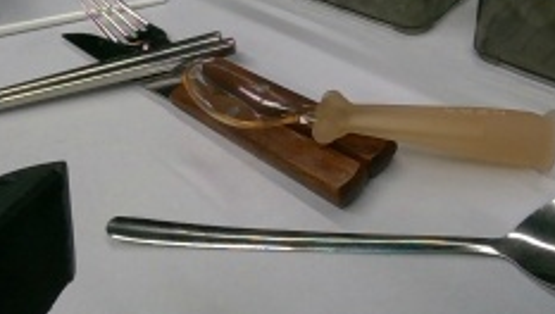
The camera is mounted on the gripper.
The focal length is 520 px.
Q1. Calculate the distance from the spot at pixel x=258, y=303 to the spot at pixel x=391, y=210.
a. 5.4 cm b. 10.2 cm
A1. a. 5.4 cm

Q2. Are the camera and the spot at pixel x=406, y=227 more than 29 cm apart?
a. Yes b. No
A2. b. No

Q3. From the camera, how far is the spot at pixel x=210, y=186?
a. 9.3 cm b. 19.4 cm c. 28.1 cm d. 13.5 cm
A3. b. 19.4 cm

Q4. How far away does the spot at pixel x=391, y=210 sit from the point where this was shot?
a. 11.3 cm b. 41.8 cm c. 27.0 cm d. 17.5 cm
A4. d. 17.5 cm

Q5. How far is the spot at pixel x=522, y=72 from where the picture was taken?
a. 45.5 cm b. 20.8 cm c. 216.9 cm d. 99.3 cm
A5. b. 20.8 cm

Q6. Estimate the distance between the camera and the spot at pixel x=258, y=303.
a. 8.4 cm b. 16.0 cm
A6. b. 16.0 cm

